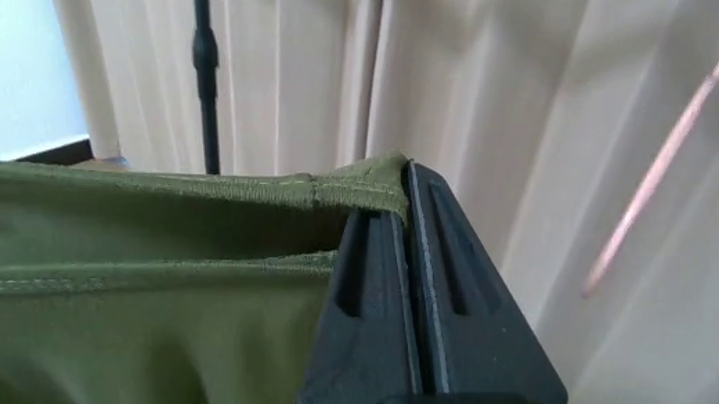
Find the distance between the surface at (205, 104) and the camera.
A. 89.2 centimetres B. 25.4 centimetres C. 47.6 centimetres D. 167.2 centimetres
A. 89.2 centimetres
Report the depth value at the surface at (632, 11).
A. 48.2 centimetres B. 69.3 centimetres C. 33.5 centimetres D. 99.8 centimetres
A. 48.2 centimetres
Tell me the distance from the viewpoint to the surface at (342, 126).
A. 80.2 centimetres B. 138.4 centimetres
A. 80.2 centimetres
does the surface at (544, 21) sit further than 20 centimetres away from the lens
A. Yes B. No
A. Yes
